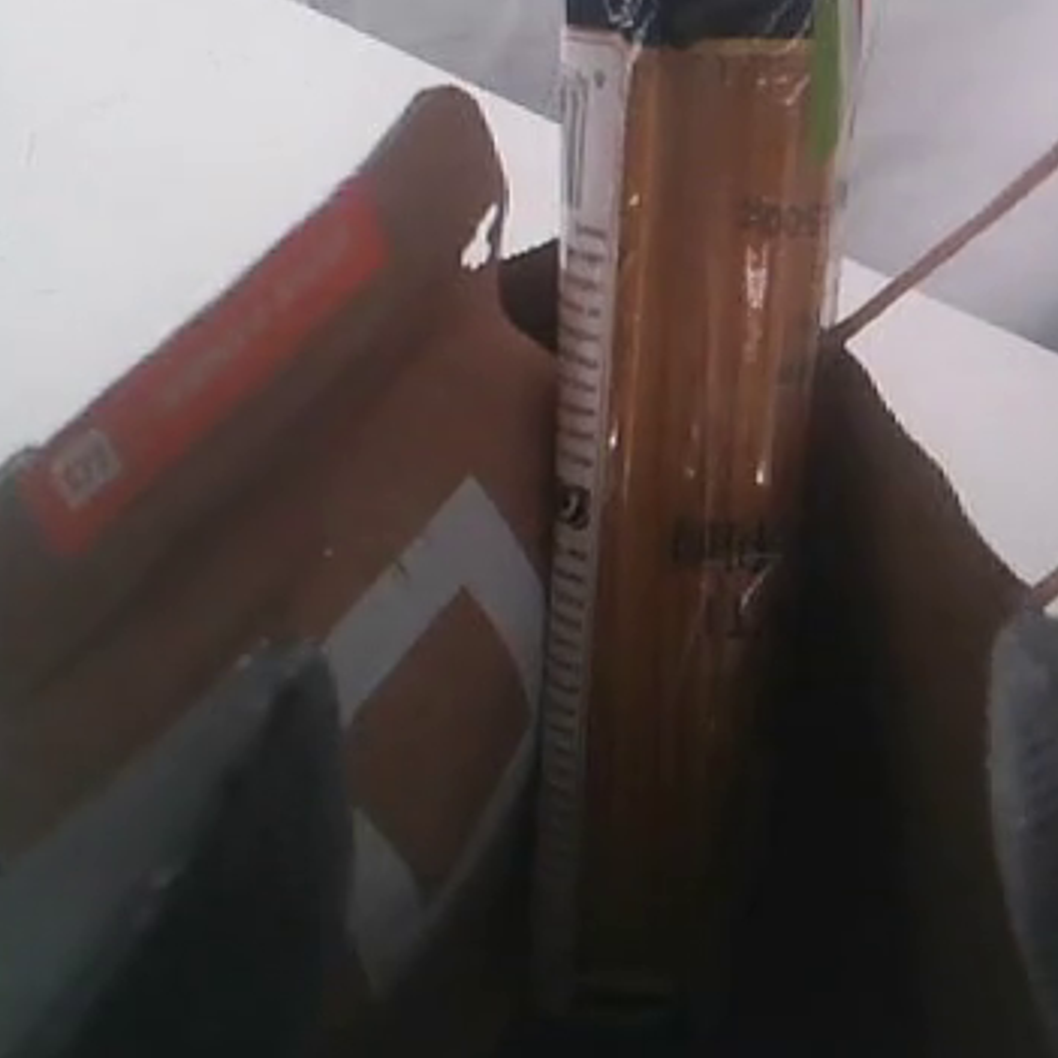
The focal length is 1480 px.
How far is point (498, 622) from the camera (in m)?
0.256
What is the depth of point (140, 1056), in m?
0.078
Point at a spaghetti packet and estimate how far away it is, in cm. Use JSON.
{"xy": [703, 384], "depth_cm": 25.4}
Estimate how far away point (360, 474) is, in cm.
23.1
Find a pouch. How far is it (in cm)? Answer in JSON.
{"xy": [224, 507], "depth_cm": 20.4}
